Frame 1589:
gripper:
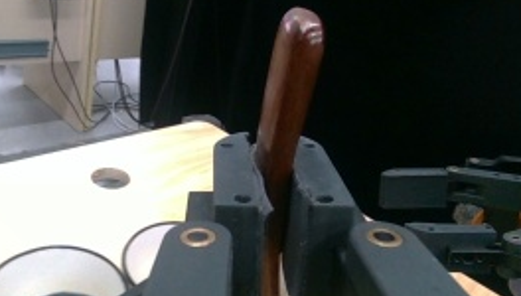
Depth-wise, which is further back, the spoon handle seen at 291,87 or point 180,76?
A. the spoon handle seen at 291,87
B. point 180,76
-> B.
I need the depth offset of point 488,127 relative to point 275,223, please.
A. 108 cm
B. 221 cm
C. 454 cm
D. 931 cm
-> A.
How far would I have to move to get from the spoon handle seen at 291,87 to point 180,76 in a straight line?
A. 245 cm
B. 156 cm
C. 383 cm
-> B.
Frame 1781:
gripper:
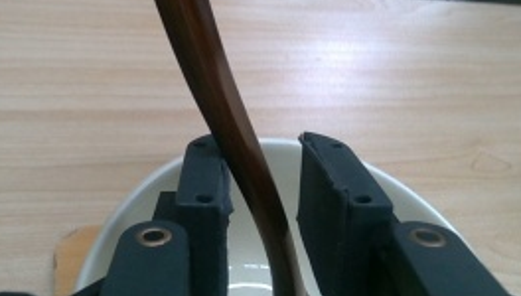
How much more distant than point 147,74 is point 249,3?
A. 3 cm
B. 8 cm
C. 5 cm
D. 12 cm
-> B.
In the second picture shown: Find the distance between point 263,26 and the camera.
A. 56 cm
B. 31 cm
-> B.
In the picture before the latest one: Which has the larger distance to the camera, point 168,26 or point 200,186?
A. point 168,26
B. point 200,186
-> A.
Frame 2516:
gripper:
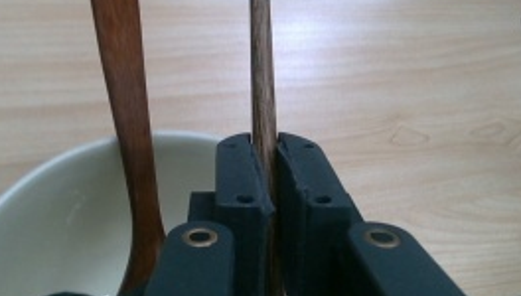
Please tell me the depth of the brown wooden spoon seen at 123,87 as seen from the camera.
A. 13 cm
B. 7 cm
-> A.
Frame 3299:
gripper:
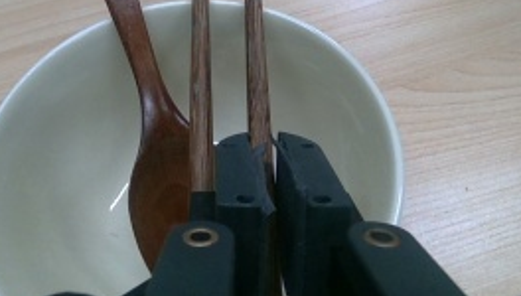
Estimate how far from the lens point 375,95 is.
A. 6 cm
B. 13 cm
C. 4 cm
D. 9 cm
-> B.
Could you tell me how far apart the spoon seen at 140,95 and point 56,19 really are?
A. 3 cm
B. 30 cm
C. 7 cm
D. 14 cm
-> D.
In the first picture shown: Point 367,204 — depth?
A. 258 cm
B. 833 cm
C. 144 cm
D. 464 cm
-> C.
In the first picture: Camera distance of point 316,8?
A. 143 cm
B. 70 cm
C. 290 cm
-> A.
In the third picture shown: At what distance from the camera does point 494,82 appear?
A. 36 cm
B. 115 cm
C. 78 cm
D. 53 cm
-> A.
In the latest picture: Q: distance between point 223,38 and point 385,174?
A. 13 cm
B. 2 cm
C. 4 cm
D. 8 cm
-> D.
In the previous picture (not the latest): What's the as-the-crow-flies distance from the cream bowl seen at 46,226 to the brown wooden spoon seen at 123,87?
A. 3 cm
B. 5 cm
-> B.
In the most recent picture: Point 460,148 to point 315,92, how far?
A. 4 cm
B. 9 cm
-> B.
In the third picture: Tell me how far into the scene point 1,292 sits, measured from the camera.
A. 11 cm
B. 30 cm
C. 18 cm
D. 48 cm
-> A.
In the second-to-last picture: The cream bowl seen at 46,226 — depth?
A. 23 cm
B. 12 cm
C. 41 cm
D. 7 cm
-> B.
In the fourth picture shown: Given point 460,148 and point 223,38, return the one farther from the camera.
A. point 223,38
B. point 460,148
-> B.
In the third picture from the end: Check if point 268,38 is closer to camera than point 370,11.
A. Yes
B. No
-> A.
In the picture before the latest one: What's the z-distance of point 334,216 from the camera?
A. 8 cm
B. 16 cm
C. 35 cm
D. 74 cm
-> A.
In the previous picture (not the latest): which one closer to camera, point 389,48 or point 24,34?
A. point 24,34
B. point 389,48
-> A.
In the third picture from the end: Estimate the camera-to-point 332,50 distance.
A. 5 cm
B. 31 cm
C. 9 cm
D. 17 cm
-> B.
